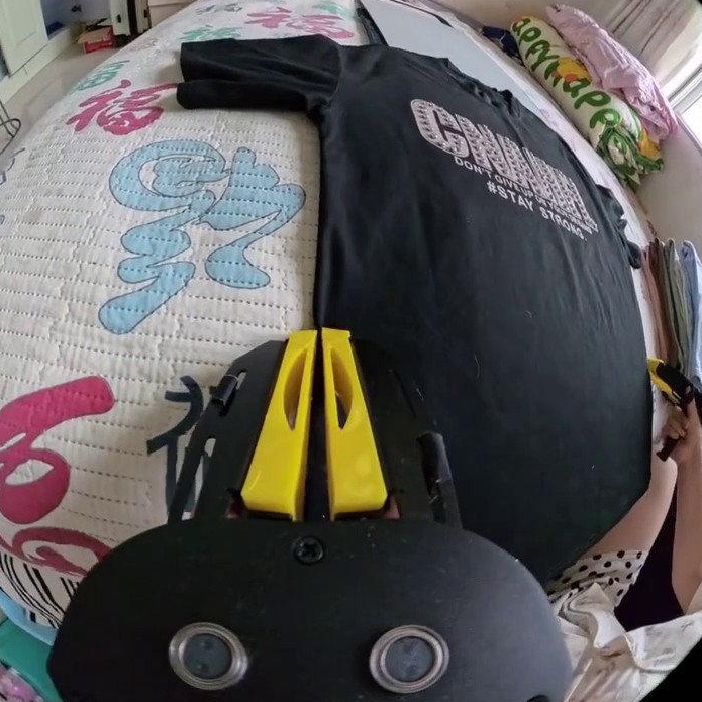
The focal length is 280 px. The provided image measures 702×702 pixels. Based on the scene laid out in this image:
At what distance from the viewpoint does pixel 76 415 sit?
13.2cm

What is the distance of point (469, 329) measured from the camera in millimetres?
251

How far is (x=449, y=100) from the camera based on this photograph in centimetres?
36.3

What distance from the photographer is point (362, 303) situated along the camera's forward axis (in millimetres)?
225

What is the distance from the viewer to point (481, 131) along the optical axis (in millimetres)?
362

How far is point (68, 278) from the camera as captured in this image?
0.481 ft

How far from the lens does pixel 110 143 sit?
0.18 metres

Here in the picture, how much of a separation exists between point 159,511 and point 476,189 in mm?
453

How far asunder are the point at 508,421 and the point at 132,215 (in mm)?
395

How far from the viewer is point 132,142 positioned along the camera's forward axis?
19.1cm

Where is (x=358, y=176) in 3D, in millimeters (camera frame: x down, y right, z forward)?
(-177, 11, 255)

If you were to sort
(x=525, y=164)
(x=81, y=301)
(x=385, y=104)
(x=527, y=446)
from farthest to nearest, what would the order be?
(x=525, y=164) → (x=385, y=104) → (x=527, y=446) → (x=81, y=301)

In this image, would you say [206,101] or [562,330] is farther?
[562,330]

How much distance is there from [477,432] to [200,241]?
290 mm

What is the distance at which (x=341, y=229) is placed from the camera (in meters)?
0.23

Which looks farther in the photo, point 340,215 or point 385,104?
point 385,104

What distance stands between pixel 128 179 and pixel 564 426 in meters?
0.53

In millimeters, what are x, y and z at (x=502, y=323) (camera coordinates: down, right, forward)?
(-25, 155, 267)

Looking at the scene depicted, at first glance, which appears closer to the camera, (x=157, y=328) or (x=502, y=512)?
(x=157, y=328)

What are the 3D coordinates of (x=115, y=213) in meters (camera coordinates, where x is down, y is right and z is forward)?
(-0.120, -0.207, 0.175)

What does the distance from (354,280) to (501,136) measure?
45.5 centimetres

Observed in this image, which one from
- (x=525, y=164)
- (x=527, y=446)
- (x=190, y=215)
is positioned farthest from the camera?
(x=525, y=164)

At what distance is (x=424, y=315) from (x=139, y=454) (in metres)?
0.24
